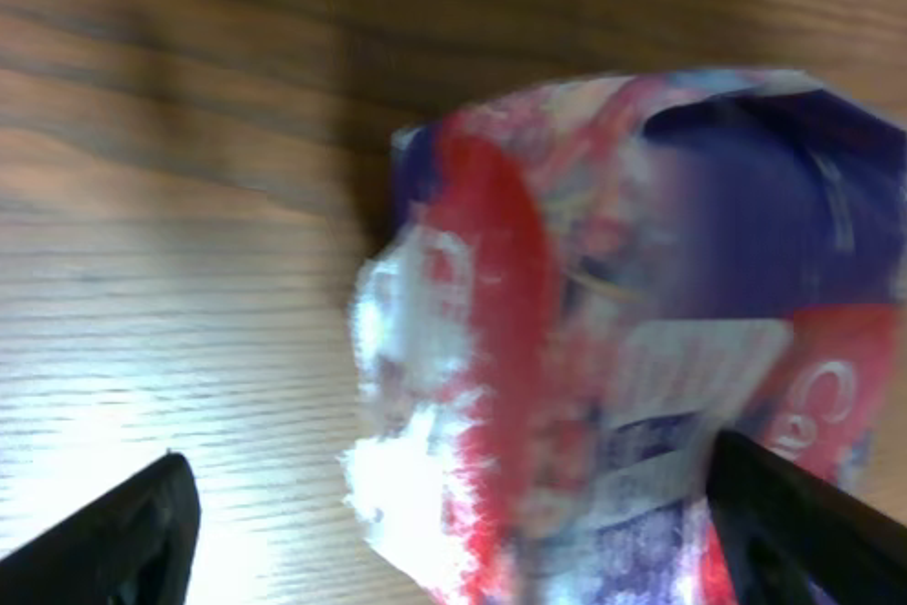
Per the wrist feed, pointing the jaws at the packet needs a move up.
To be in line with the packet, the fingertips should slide 2.6 cm to the right.
